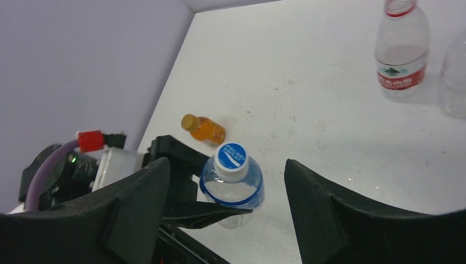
Of the gold cap located at [189, 121] and the blue-and-white cap located at [232, 157], which one is farther from the gripper's fingertips? Answer in JSON.
=> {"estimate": "gold cap"}
i want the gold cap located at [189, 121] where the small orange bottle located at [206, 130] is. how far left/right, up/down and forward/back in camera terms? [centimetres] No need to be exact. Use signs: + is right and up and forward. Answer in JSON.
=> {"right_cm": 4, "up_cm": -2, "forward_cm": 2}
